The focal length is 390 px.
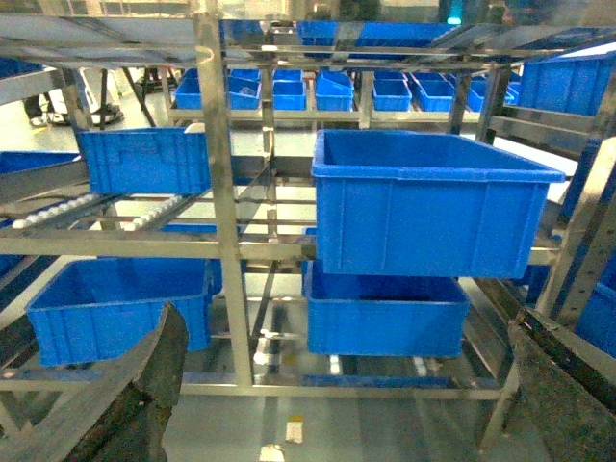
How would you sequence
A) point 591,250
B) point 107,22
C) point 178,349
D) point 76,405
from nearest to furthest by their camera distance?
point 76,405
point 178,349
point 107,22
point 591,250

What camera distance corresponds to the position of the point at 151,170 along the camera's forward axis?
3.305 feet

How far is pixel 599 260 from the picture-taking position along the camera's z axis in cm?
81.8

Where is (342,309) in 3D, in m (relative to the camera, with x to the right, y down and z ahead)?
(0.062, 0.179, 1.006)

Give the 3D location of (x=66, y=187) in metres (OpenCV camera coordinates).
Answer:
(-0.793, -0.168, 1.222)

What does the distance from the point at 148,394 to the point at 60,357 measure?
1.11 m

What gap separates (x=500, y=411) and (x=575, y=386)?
43.87 inches

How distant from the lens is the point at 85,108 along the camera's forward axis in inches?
50.31

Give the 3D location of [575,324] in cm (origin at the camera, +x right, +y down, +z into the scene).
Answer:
(59.8, 19.8, 90.3)

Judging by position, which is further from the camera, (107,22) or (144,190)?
(144,190)

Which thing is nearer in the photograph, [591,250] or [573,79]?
[591,250]

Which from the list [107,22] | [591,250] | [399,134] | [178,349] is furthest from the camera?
[399,134]

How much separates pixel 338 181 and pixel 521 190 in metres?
0.26

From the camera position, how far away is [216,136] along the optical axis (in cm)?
64.7

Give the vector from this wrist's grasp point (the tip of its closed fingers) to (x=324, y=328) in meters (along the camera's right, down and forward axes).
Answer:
(0.009, 0.212, 0.932)

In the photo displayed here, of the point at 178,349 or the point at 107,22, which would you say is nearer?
the point at 178,349

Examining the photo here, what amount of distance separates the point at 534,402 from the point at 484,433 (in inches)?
46.24

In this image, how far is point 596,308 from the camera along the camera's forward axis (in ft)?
3.11

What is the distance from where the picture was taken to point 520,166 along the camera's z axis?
63.7cm

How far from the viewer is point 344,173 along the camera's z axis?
1.758ft

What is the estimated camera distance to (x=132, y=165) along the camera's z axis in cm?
100.1

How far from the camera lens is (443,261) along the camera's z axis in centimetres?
60.3

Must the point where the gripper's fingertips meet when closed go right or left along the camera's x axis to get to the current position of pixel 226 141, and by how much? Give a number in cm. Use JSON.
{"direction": "left", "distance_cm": 16.2}

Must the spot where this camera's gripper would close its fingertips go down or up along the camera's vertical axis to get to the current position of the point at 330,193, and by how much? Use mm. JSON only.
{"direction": "up", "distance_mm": 89}

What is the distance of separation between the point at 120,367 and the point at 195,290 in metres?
1.26

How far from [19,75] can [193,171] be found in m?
0.59

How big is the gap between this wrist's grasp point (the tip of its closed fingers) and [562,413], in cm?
4.8
